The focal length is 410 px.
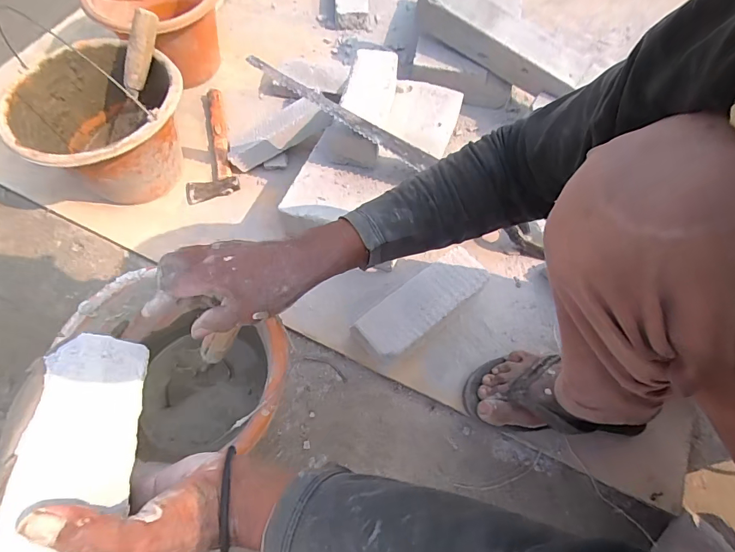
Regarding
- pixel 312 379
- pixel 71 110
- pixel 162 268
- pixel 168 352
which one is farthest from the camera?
pixel 71 110

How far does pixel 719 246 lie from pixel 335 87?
2.561ft

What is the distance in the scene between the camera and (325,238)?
367 millimetres

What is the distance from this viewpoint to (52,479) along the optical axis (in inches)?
10.01

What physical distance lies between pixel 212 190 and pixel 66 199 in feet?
0.826

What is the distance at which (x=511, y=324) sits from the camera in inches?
25.37

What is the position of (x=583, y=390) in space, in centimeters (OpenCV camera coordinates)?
(23.6, 12.5, 44.9)

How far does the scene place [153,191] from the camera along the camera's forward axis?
28.35 inches

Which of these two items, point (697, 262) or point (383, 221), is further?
point (383, 221)

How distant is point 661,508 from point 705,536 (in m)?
0.054

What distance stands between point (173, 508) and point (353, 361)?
37.8 centimetres

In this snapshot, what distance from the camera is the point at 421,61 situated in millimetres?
823

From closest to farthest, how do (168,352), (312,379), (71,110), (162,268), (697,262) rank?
(697,262)
(162,268)
(168,352)
(312,379)
(71,110)

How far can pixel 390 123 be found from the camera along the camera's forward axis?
684mm

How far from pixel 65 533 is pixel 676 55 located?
424 millimetres

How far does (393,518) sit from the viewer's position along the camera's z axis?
270 mm

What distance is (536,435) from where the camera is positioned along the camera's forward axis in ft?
1.882

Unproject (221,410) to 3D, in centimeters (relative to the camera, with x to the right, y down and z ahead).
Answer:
(-19.7, 18.1, 55.2)

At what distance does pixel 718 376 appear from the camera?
0.258 meters

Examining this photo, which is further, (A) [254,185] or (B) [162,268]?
(A) [254,185]

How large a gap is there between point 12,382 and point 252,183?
483 mm

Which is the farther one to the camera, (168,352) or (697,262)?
(168,352)

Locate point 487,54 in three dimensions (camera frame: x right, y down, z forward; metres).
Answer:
(0.232, -0.426, 0.791)
